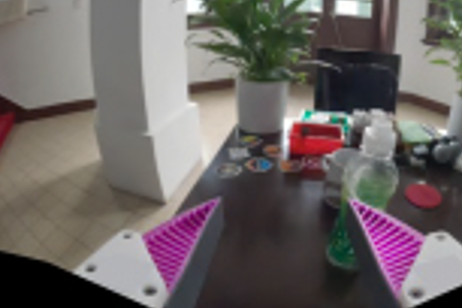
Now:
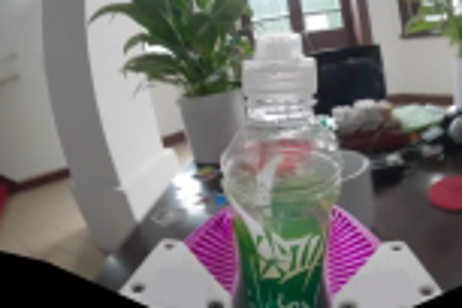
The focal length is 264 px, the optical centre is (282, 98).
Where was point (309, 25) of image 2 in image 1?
[339, 8]
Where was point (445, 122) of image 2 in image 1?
[432, 144]
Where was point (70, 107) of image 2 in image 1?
[112, 53]
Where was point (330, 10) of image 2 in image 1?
out of view
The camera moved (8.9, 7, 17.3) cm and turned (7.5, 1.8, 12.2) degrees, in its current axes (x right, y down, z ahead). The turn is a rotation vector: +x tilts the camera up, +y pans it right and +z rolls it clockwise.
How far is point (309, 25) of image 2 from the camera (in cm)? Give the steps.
In image 1: (339, 8)
Lens distortion: too large to triangulate
Depth by eye ~ 363.6 cm
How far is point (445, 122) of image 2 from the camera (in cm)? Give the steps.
In image 1: (432, 144)
Lens distortion: too large to triangulate
Depth by eye ~ 46.2 cm
